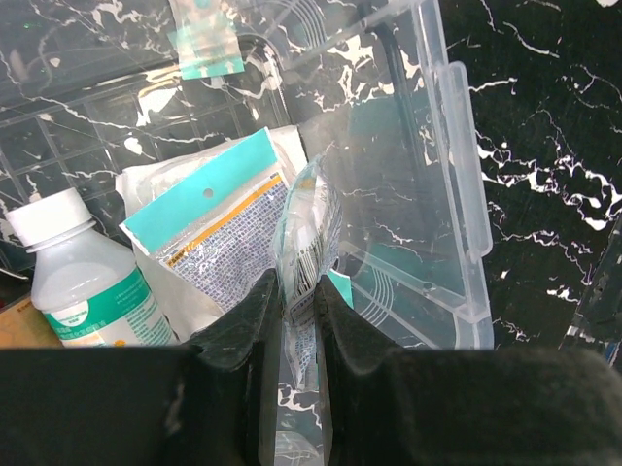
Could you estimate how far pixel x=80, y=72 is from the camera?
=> 179 mm
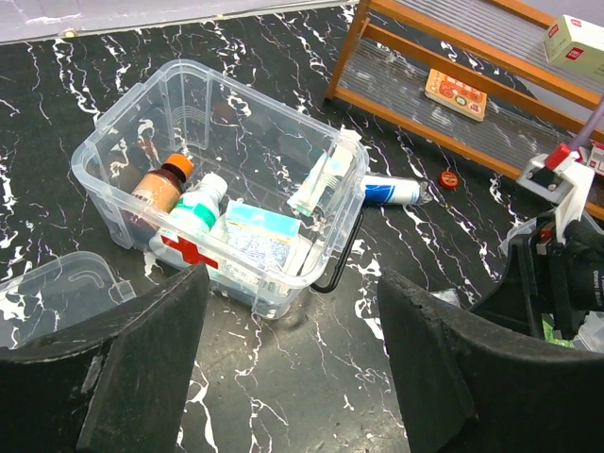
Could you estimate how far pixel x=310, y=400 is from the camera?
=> 353 mm
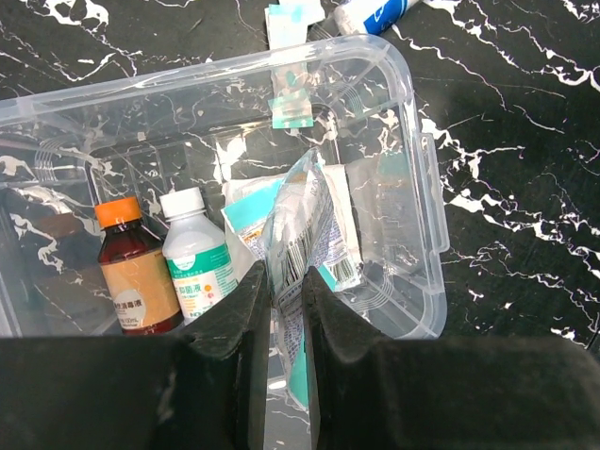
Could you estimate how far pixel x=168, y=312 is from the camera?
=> 258 mm
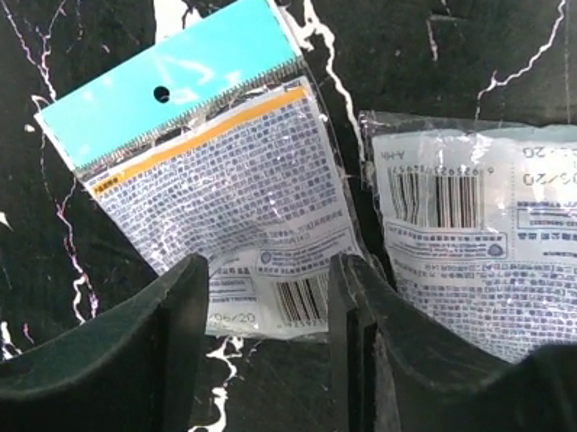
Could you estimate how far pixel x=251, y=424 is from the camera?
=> 217 mm
